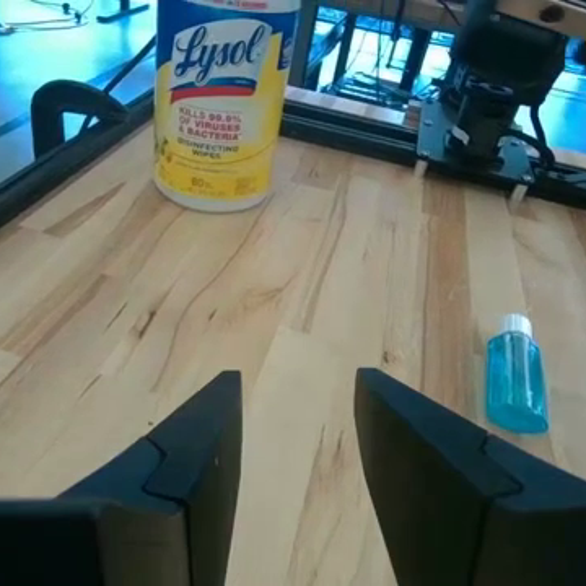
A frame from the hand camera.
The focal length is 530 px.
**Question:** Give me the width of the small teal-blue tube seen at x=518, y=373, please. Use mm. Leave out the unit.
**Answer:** 33

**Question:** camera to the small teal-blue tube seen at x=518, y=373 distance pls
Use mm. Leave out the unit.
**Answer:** 321

